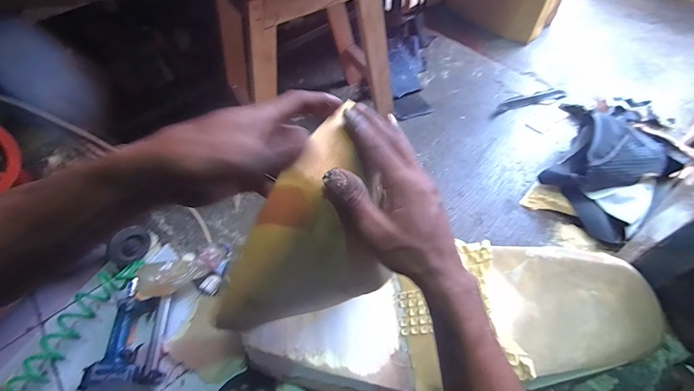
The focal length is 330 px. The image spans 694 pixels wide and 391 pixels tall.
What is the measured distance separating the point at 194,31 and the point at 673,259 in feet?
4.349

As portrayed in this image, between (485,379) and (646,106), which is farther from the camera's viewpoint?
(646,106)

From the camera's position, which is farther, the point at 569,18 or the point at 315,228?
the point at 569,18

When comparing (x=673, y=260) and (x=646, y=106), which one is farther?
(x=646, y=106)

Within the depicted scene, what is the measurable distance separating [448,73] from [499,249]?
2.497 ft

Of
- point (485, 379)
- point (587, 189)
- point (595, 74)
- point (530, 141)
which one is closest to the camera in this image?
point (485, 379)

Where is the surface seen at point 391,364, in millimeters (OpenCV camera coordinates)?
(73, 276, 532)

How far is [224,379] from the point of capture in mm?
616

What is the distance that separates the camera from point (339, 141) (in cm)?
29.3

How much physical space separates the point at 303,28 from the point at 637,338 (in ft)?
4.171

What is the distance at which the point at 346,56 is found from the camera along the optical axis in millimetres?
1028

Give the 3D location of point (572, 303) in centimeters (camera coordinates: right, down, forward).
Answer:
(36.4, 17.4, 52.6)

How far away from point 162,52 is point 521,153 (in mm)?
1153

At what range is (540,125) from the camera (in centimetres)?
97.5

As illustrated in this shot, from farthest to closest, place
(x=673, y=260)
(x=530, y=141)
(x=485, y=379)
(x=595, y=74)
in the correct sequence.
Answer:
(x=595, y=74) → (x=530, y=141) → (x=673, y=260) → (x=485, y=379)

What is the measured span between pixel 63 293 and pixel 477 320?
860 mm

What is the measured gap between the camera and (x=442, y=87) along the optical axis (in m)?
1.091

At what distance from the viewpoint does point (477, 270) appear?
21.85 inches

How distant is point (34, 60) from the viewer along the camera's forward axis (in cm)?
80.8

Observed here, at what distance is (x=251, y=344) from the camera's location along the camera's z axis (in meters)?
0.550

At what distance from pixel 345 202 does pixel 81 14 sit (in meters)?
0.953

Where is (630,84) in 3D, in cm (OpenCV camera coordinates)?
(107.7, -42.0, 123.9)

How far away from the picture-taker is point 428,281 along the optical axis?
0.253 meters
